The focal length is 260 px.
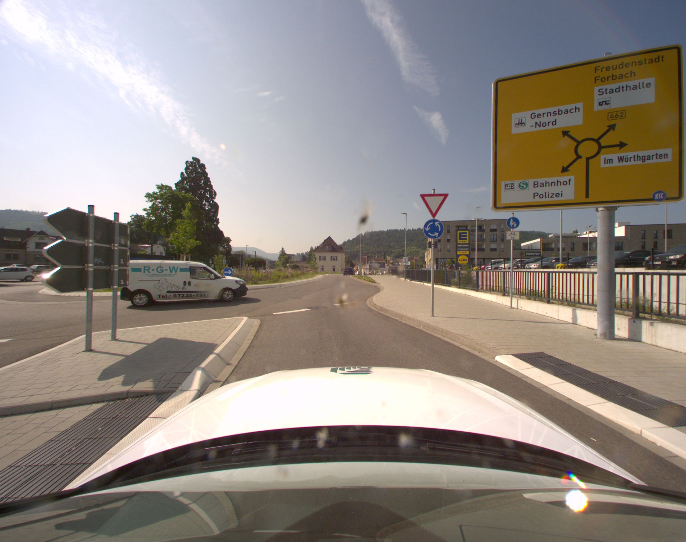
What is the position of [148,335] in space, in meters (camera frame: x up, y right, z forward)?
(-1.34, -4.11, 5.29)

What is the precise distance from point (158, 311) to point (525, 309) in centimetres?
1246

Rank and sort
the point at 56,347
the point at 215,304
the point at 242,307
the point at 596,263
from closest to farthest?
the point at 56,347, the point at 242,307, the point at 215,304, the point at 596,263

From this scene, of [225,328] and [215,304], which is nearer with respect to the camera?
[225,328]

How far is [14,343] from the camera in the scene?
17.5 feet

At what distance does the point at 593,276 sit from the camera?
16.0 metres

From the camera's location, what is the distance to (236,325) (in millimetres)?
6256

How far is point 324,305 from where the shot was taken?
10.6m

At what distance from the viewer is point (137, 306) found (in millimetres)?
10143

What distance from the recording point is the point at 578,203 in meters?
5.15

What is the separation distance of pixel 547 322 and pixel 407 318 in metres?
3.46

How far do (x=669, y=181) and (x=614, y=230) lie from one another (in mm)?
103803

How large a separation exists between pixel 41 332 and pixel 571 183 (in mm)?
12479

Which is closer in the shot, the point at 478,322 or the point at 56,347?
the point at 56,347

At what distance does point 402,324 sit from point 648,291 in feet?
49.4

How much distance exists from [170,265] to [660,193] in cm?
1440

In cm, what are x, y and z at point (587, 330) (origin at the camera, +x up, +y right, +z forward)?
(-132, 523, 559)

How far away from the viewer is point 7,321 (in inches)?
294

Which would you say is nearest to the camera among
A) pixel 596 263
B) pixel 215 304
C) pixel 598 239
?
pixel 215 304

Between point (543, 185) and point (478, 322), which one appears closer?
point (543, 185)

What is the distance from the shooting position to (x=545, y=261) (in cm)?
2024

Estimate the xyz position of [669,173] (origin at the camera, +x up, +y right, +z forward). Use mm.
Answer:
(1744, 5929, 4737)

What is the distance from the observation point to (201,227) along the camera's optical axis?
53220 millimetres
